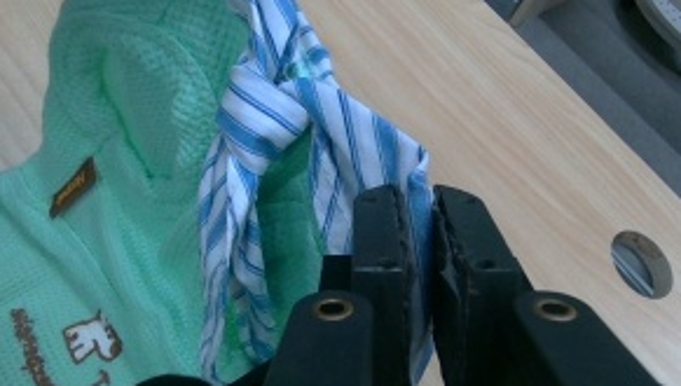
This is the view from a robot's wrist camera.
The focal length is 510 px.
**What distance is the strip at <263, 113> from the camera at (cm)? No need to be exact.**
10 centimetres, roughly.

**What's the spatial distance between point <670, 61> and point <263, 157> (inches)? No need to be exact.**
Just about 68 inches.

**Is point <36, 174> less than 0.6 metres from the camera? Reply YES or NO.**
YES

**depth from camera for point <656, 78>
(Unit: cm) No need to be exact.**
Its depth is about 139 centimetres.

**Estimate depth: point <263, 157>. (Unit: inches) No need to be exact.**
Its depth is about 4 inches.

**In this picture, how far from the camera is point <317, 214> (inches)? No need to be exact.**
It's 4 inches away.

